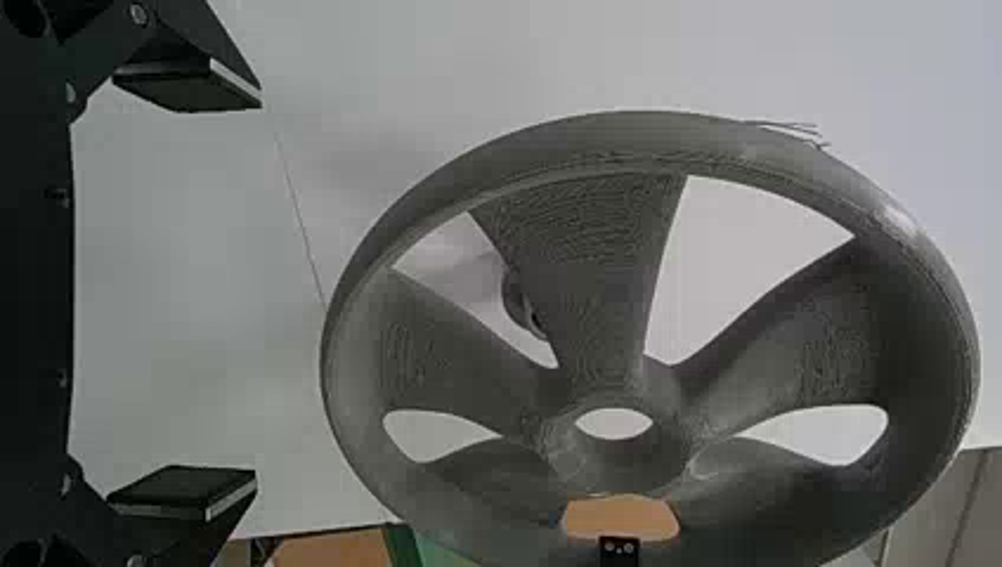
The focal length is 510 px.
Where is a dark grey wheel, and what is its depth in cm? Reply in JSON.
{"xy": [856, 336], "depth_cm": 21.8}
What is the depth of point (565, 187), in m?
0.184
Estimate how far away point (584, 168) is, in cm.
16.0
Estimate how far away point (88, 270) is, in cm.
44.2
